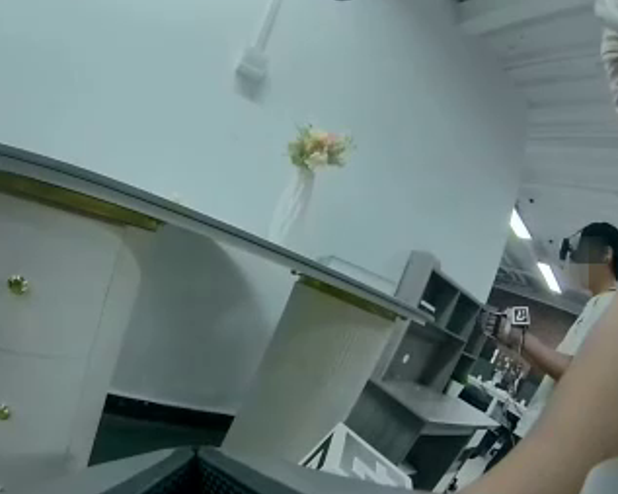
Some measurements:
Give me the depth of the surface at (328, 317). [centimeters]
69.0 centimeters
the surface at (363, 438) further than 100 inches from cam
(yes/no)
no
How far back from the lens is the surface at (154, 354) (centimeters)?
85.1 centimeters
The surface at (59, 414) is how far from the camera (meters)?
0.318 meters
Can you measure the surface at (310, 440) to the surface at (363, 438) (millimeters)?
702 millimeters
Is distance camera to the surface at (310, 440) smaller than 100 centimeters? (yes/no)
yes
